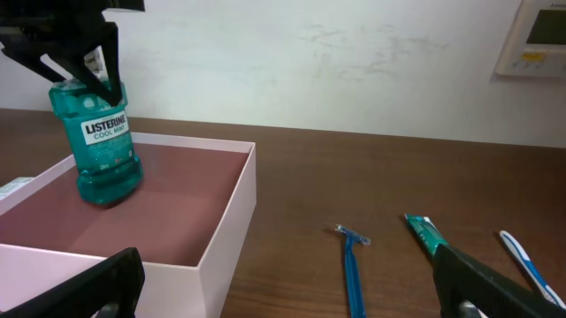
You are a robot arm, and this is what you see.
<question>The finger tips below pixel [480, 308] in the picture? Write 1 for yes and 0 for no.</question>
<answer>0</answer>
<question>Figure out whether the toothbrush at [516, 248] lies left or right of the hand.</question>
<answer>right</answer>
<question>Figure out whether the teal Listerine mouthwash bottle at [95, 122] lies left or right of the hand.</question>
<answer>left</answer>
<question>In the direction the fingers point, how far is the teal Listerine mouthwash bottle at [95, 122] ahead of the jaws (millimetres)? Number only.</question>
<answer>205</answer>
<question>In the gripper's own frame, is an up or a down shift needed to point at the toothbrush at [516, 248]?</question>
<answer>down</answer>
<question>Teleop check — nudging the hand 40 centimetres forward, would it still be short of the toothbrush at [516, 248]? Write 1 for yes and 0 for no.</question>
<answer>0</answer>
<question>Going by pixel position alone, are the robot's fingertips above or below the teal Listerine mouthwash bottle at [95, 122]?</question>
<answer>below</answer>
